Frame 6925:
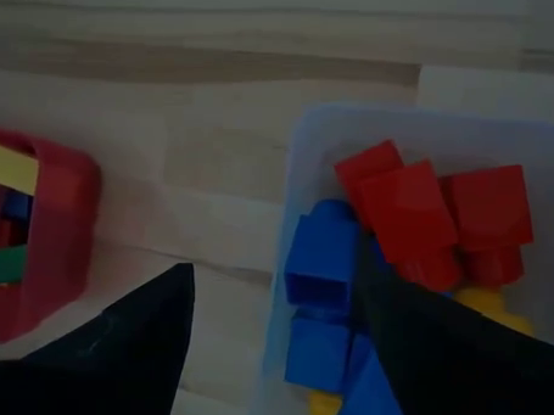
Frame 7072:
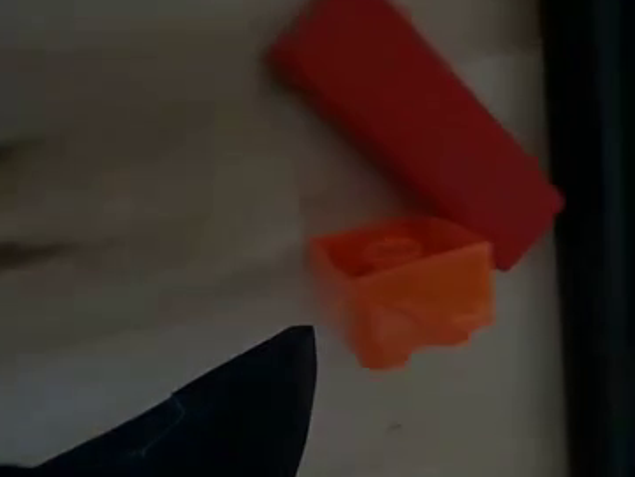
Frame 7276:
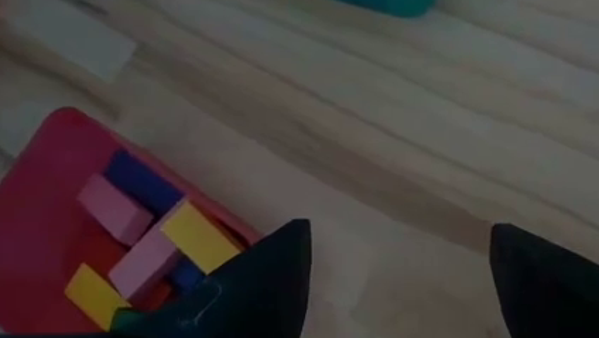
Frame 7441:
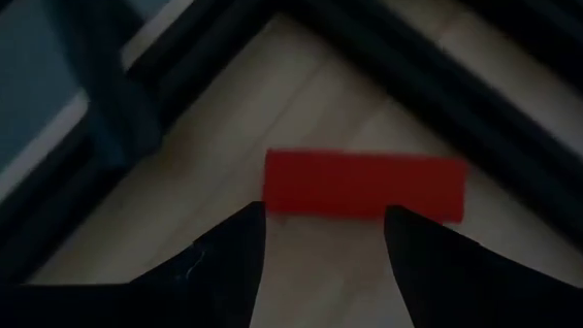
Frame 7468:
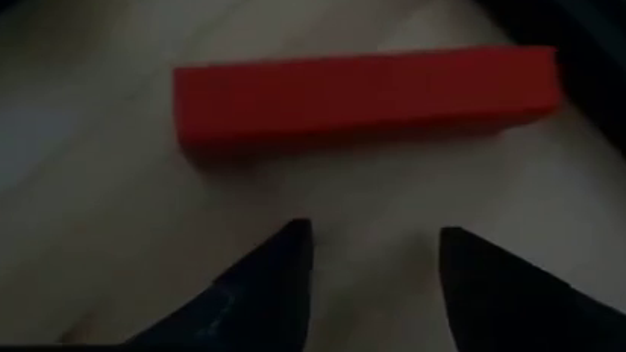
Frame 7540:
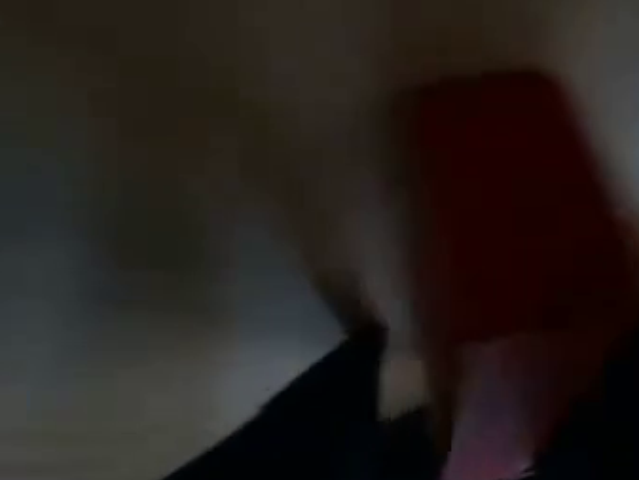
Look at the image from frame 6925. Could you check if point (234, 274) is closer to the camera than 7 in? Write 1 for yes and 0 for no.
0
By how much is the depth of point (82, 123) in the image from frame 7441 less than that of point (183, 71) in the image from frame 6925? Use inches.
5
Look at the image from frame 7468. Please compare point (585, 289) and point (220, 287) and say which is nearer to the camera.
point (220, 287)
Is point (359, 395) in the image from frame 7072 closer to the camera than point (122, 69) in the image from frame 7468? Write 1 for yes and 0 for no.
0
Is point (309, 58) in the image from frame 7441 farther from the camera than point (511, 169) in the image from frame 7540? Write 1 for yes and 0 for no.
1
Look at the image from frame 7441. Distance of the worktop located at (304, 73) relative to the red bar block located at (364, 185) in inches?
2
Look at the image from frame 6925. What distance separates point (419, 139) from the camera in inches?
9
